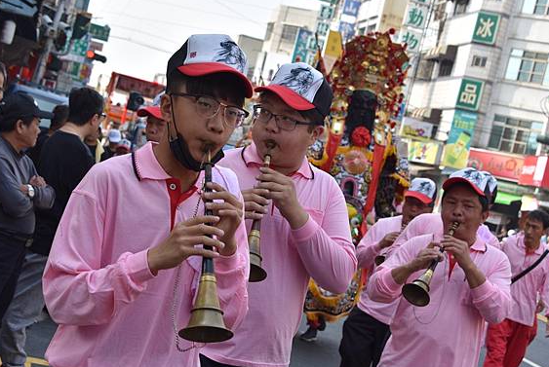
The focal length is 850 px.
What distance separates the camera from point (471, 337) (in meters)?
4.57

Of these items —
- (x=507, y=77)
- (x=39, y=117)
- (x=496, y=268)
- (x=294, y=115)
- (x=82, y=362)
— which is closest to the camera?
(x=82, y=362)

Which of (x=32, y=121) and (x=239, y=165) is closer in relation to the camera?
(x=239, y=165)

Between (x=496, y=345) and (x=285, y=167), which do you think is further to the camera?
(x=496, y=345)

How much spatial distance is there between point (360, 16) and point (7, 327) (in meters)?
55.1

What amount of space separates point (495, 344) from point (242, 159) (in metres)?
4.75

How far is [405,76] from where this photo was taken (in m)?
9.70

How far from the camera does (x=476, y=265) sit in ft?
15.2

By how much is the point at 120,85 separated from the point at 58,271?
34813 mm

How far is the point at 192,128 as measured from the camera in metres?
2.74

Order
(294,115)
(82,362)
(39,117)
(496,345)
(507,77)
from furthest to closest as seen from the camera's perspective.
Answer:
(507,77), (496,345), (39,117), (294,115), (82,362)

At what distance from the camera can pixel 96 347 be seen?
261cm

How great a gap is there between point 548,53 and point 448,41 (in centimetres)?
701

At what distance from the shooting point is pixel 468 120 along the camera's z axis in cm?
4354

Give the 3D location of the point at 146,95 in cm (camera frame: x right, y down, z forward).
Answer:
(-560, -385, 3725)

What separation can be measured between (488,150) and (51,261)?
42151 mm

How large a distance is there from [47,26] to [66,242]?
73.2 feet

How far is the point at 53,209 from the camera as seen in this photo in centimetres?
633

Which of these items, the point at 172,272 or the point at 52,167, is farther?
the point at 52,167

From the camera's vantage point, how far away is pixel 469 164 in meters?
43.2

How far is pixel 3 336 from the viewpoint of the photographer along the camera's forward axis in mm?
5947

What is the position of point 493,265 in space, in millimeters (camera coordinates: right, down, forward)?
(1222, 456, 4720)

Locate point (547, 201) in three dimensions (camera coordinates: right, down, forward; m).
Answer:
(12.60, 0.85, 39.09)
